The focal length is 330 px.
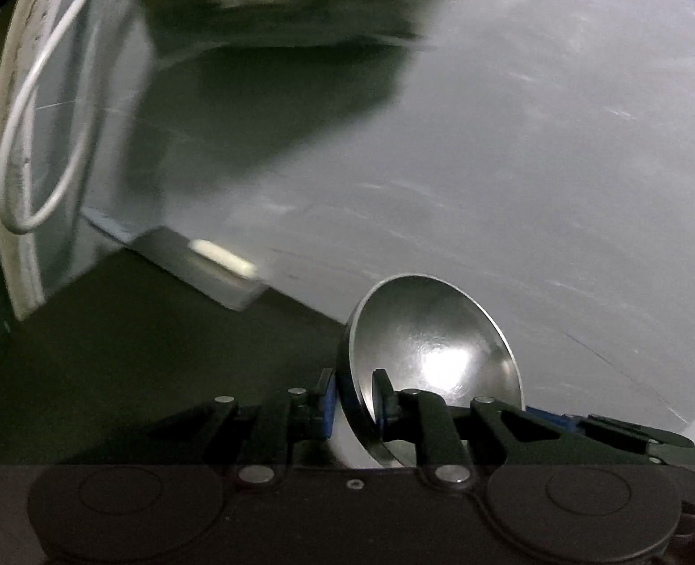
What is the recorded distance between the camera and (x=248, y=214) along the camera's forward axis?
0.419 m

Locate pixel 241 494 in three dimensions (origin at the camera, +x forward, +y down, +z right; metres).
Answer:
(0.049, 0.038, -0.020)

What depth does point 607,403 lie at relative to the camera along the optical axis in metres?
0.435

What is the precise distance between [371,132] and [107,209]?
455mm

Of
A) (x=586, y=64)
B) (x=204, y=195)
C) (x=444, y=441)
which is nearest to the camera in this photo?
(x=444, y=441)

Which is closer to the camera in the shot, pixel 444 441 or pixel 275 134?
pixel 444 441

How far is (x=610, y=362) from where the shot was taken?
40.2 centimetres

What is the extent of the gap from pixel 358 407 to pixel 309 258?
0.309m

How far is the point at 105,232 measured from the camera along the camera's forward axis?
45.5cm

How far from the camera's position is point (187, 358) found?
29.5cm

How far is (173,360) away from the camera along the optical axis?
285 millimetres

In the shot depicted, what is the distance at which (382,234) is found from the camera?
0.398 meters

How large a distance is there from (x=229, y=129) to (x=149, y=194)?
17.4 cm

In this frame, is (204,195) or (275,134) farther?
(204,195)

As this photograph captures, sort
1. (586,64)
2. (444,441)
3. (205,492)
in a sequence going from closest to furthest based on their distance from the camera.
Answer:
(205,492) → (444,441) → (586,64)

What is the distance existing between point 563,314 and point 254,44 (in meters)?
0.481

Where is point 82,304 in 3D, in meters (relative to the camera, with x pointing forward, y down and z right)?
(0.273, 0.019, -0.283)

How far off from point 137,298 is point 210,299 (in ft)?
0.293

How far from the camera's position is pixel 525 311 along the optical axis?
40.2 cm

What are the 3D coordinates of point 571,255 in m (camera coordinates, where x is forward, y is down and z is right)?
(0.354, -0.038, 0.283)

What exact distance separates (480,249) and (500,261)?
3.1 cm

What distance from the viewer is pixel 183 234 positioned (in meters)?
0.442

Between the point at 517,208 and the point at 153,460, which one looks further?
the point at 517,208
